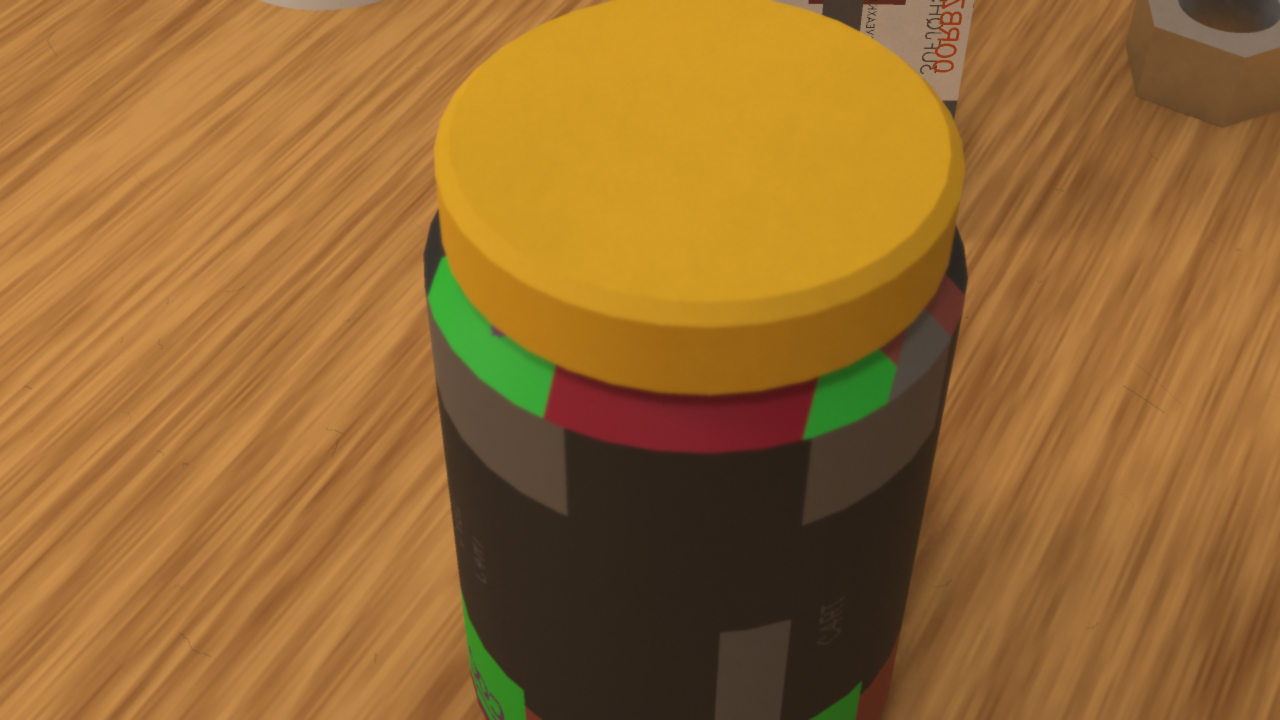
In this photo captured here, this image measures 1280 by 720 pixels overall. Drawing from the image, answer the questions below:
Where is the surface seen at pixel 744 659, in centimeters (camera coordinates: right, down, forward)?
(1.4, 4.1, 23.0)

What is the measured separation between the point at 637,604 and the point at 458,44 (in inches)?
9.27

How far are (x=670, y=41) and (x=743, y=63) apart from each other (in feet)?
0.04

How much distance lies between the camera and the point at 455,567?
1.002 ft

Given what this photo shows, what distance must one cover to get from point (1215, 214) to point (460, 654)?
20.1cm

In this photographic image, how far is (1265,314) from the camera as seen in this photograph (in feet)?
1.16

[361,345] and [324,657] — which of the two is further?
[361,345]

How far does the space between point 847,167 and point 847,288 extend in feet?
0.07

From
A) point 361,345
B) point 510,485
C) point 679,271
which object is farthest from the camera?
point 361,345

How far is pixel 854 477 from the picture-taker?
0.21m

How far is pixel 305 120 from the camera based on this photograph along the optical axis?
0.40 metres

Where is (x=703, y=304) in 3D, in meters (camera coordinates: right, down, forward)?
(0.007, -0.006, 0.188)

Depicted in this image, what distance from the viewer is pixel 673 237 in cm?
19.5

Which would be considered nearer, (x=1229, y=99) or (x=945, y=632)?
(x=945, y=632)

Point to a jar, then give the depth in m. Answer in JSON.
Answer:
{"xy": [691, 359], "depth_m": 0.191}

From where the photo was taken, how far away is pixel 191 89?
1.341 ft

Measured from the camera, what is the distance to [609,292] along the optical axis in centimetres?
18.9

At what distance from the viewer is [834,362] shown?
197 mm
